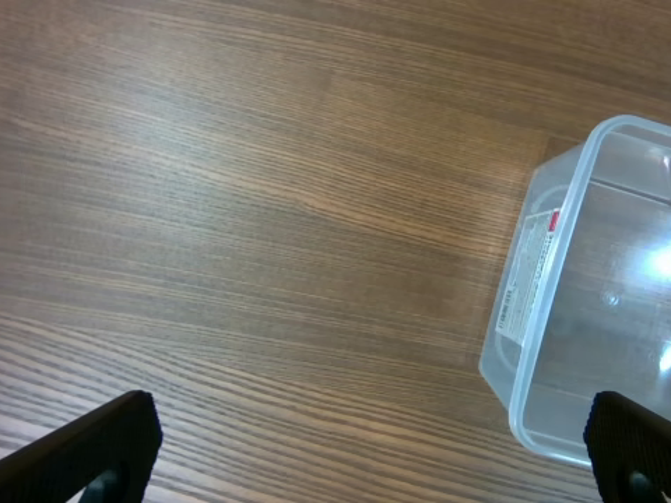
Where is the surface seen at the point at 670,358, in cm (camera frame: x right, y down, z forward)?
(25.7, 8.2, 32.2)

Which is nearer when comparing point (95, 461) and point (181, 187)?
point (95, 461)

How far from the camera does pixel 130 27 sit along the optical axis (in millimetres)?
326

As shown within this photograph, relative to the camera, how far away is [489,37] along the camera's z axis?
31.9 cm

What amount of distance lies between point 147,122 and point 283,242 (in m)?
0.125

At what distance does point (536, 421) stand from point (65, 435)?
1.078 feet

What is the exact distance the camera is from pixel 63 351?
33.3 centimetres

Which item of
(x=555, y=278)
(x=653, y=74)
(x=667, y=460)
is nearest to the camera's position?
(x=667, y=460)

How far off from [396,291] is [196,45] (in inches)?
8.75

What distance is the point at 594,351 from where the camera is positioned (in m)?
0.324

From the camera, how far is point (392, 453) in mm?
330

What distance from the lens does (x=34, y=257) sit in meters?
0.332

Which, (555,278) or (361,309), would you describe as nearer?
(555,278)

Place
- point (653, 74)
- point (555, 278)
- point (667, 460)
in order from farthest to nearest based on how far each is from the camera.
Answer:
point (653, 74) → point (555, 278) → point (667, 460)

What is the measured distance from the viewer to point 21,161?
330 mm

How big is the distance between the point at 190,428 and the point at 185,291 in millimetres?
98

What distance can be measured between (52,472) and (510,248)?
12.11 inches

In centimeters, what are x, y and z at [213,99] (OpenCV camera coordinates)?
(-8.4, -10.6, 32.6)

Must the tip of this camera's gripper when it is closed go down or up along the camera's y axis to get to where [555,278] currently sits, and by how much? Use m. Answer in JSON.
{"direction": "up", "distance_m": 0.020}

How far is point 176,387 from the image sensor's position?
0.332 m

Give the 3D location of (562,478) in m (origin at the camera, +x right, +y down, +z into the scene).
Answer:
(0.173, 0.173, 0.328)

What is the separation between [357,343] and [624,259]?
0.210m

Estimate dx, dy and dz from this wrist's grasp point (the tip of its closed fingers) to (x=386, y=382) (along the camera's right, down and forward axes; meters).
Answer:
(0.030, 0.061, 0.233)

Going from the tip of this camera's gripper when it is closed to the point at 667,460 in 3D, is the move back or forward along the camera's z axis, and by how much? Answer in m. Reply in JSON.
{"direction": "back", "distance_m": 0.029}

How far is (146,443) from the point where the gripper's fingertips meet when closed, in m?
0.046

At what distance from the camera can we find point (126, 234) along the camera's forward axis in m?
0.330

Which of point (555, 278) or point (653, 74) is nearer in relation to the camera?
point (555, 278)
